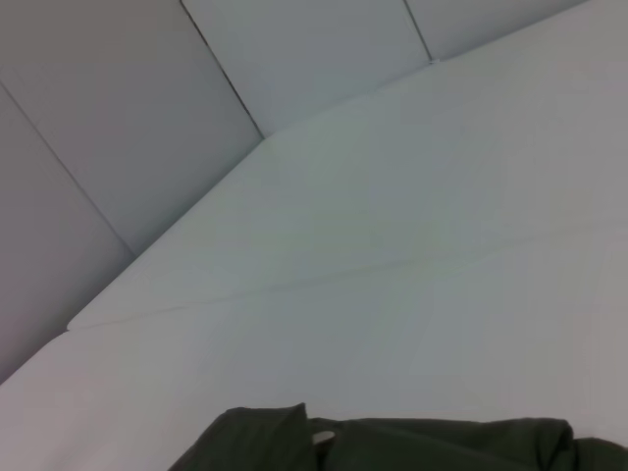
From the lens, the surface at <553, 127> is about 536 millimetres away.
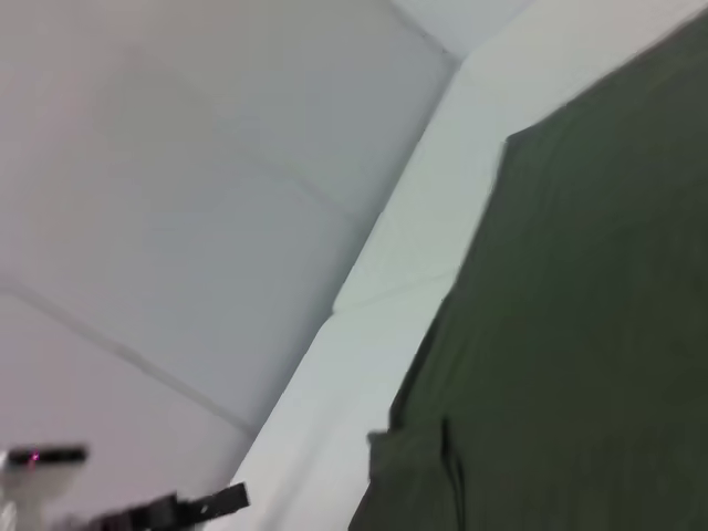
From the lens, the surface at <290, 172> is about 1105 millimetres away.
